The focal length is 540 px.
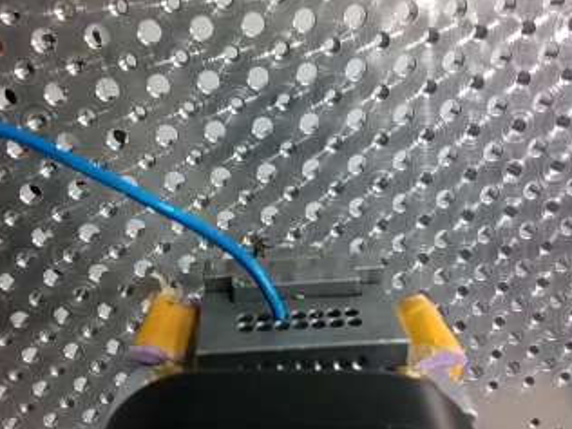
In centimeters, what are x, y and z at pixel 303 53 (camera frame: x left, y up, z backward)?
(-0.7, 6.5, -22.1)

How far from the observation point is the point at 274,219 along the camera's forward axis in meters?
0.247

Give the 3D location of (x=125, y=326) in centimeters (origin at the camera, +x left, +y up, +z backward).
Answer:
(7.7, -5.4, -26.0)

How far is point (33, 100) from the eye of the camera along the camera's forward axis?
219 mm

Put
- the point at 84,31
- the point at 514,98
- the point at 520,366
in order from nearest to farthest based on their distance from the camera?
1. the point at 84,31
2. the point at 514,98
3. the point at 520,366

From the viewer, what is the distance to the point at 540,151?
0.246 m

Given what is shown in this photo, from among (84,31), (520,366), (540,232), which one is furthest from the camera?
(520,366)

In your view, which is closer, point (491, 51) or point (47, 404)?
point (491, 51)

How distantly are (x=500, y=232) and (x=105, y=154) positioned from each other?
0.182m

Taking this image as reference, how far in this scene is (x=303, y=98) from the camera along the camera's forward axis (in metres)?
0.227

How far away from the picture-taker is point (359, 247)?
256mm

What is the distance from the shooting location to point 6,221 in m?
0.235

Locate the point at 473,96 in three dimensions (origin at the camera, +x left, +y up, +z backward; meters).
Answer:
(-0.079, 0.050, -0.234)

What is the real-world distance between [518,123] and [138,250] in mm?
177

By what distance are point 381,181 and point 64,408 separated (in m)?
0.193

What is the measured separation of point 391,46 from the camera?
0.223 meters

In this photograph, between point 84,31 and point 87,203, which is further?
point 87,203

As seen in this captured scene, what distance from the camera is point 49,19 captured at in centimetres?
20.9

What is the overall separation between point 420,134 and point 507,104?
3.9 cm

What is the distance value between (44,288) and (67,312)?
0.016m

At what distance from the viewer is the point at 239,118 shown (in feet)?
0.749

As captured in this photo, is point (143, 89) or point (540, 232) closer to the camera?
point (143, 89)

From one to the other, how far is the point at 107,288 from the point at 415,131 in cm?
15.6
